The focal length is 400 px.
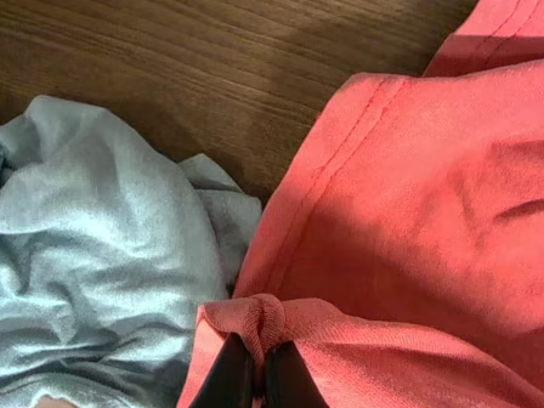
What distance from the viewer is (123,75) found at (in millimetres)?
166

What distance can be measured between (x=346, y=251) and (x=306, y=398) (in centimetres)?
10.0

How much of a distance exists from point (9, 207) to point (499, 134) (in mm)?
188

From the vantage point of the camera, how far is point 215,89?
166mm

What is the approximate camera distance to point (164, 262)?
0.507ft

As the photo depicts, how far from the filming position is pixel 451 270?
0.510 feet

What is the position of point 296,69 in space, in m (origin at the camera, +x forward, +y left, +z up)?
(0.166, -0.010, 0.057)

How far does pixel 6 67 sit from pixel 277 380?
176mm

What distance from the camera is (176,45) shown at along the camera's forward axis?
166 mm

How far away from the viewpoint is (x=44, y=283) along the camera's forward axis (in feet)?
0.513

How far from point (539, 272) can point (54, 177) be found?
0.191 m

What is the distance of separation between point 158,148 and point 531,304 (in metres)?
0.162

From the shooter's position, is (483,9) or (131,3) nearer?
(483,9)

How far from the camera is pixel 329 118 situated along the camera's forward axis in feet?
0.464

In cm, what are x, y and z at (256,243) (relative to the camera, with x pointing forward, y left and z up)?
(14.7, 0.6, -1.5)

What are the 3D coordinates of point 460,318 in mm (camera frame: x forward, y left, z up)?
(157, -75, -45)

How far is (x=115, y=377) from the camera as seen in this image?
0.150 meters

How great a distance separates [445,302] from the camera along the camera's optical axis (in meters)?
0.157

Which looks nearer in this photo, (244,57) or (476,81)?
(476,81)

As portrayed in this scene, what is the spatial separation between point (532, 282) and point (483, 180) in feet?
0.146

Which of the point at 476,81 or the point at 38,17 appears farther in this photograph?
the point at 38,17
